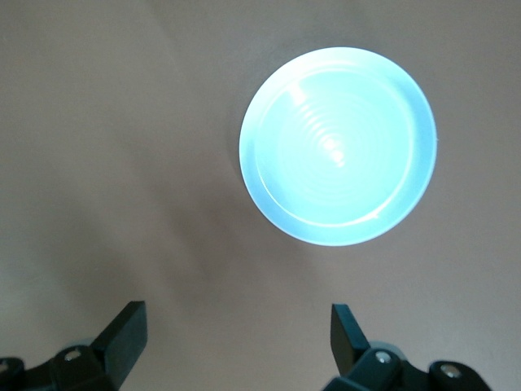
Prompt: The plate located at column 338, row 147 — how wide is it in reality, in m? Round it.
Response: Around 0.19 m, I'd say.

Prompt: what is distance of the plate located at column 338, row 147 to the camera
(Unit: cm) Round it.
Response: Maybe 31 cm.

